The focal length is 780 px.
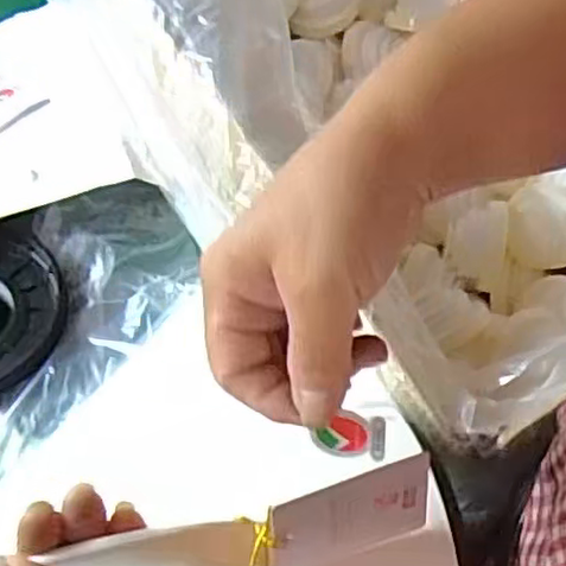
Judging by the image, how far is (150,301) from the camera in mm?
591

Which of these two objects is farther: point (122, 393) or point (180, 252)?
point (180, 252)

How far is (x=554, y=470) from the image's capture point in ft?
1.13

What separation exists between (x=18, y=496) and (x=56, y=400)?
73 mm

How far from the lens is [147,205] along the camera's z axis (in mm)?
634

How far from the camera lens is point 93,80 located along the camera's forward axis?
64.4 cm

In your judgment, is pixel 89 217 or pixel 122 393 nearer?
pixel 122 393

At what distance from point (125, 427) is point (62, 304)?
0.375ft

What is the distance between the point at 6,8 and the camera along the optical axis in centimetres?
73.0

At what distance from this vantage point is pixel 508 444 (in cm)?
41.6

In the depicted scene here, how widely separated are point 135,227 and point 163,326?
98mm

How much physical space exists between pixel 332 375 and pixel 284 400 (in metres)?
0.03

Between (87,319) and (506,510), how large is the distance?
12.78 inches

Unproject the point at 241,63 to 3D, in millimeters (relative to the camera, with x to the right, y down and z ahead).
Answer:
(-28, -154, 562)

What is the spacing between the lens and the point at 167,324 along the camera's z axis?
573 mm

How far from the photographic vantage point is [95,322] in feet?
1.89

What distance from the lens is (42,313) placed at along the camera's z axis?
23.19 inches

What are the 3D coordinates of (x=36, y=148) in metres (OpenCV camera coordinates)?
(-0.188, -0.101, 0.615)

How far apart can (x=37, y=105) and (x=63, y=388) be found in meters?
0.24

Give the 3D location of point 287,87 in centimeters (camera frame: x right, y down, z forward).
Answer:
(0.4, -14.5, 59.0)
